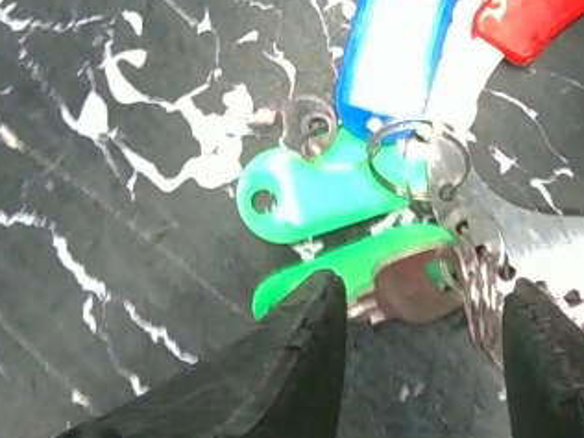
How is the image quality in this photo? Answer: Blurry, with overexposed bright spots
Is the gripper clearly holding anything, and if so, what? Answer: Nothing clearly held
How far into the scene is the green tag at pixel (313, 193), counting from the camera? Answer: 18.6 cm.
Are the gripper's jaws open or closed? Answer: Open
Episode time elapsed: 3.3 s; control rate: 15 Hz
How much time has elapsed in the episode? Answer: The elapsed episode time is 3.3 s.
